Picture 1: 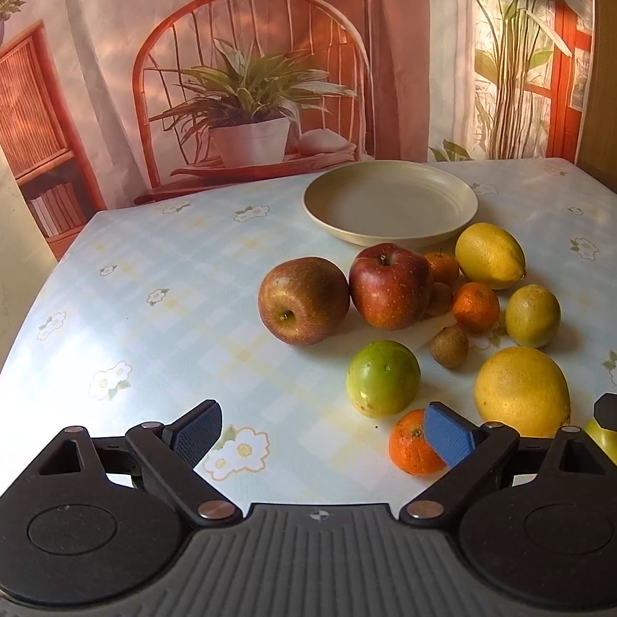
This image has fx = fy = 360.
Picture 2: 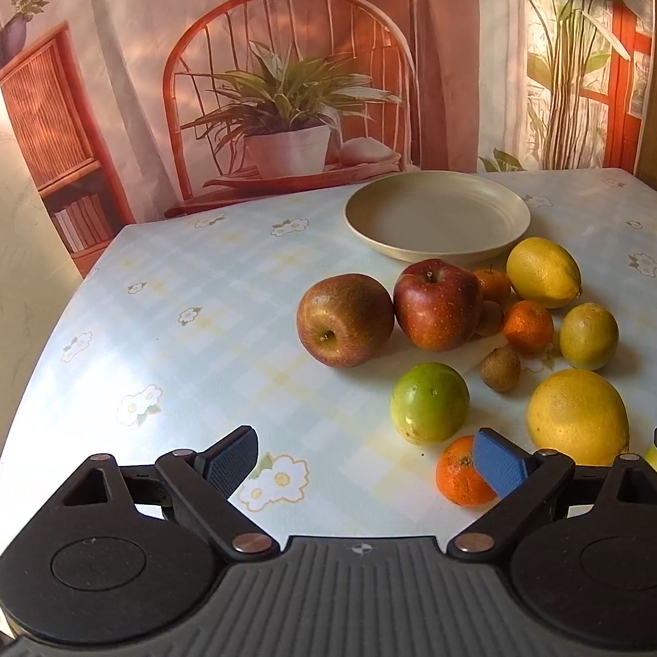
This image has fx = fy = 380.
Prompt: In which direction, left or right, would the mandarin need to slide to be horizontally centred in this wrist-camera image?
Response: left

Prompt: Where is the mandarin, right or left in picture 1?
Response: right

